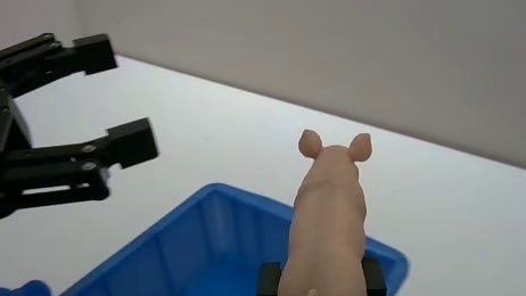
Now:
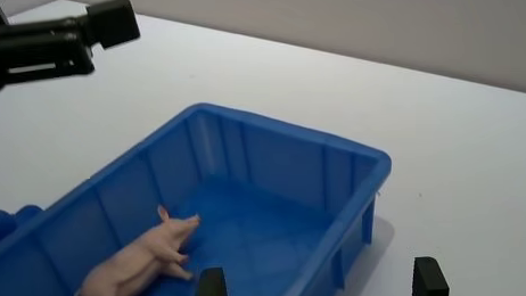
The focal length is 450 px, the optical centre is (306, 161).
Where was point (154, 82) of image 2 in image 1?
[167, 142]
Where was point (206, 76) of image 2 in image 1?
[220, 139]
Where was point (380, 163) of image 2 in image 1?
[398, 265]
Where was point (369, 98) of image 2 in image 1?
[383, 172]
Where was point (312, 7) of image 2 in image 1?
[329, 74]
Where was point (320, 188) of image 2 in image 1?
hidden
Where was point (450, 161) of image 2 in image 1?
[465, 249]
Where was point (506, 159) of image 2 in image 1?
[523, 250]
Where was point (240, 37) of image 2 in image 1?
[255, 96]
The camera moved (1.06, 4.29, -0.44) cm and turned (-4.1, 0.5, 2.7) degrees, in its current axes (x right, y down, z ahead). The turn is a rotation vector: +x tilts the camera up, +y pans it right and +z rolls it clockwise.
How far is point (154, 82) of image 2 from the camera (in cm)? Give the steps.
Same point in image 1: (167, 142)
Lens distortion: small
Without the rotation = (167, 142) rotated by (4.1, -0.5, -2.7) degrees = (160, 116)
Parallax in y = 116 - 82 = 34 px
Pixels from centre = 116 - 161 = -45 px
Depth = (focal length × move down - pixels from centre × move ahead) / parallax = (450 × 4.29 - (-45) × (-0.44)) / 34 = (1930.5 - 19.8) / 34 = 1910.7 / 34 = 56.2 cm
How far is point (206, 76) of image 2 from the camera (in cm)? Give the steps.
Same point in image 1: (220, 139)
Lens distortion: small
Without the rotation = (220, 139) rotated by (4.1, -0.5, -2.7) degrees = (214, 111)
Parallax in y = 111 - 76 = 35 px
Pixels from centre = 111 - 161 = -50 px
Depth = (focal length × move down - pixels from centre × move ahead) / parallax = (450 × 4.29 - (-50) × (-0.44)) / 35 = (1930.5 - 22) / 35 = 1908.5 / 35 = 54.5 cm
